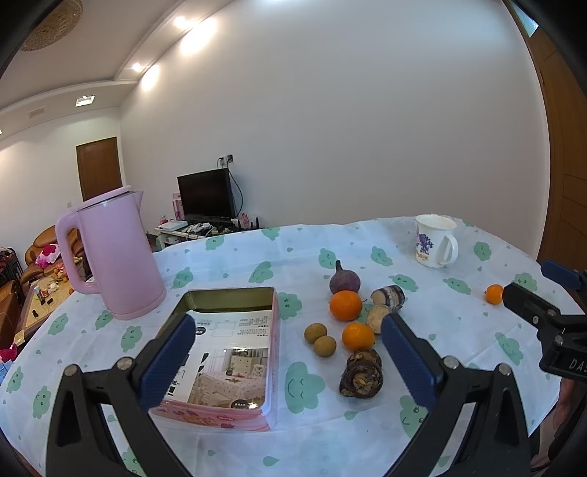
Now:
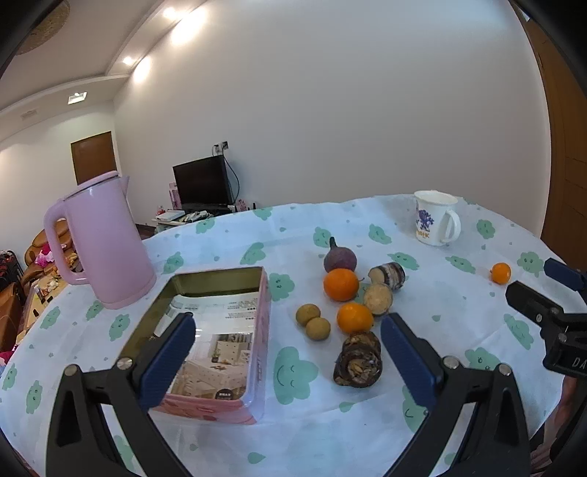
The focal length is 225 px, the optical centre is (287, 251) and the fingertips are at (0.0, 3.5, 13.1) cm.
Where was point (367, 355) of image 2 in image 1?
[369, 370]
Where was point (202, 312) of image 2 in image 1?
[214, 327]
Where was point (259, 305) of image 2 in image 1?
[272, 324]
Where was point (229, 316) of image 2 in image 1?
[241, 333]
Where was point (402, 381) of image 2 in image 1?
[402, 386]
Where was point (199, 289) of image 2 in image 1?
[211, 305]
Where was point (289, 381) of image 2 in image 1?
[299, 393]
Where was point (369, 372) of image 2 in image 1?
[372, 385]
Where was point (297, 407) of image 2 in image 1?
[306, 416]
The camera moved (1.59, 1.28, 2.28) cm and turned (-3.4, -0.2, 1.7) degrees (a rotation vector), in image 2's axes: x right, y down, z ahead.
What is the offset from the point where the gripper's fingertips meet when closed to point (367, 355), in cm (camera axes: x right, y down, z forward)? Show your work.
Same point in image 1: (369, 370)
Lens distortion: too large to triangulate
Depth ≈ 16.8 cm
Right of the camera ≈ 6.7 cm
Down from the camera ≈ 8.9 cm
Offset = (right, down, depth) - fingertips = (6.7, 8.9, 16.8) - (0.0, 3.5, 13.1) = (6.7, 5.4, 3.7) cm
Between the fingers? no
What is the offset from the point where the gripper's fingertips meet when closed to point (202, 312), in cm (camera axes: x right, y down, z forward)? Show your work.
Same point in image 1: (214, 327)
Lens distortion: too large to triangulate
Depth ≈ 29.6 cm
Right of the camera ≈ -12.2 cm
Down from the camera ≈ 8.7 cm
Offset = (right, down, depth) - fingertips = (-12.2, 8.7, 29.6) - (0.0, 3.5, 13.1) = (-12.2, 5.2, 16.5) cm
Between the fingers? no
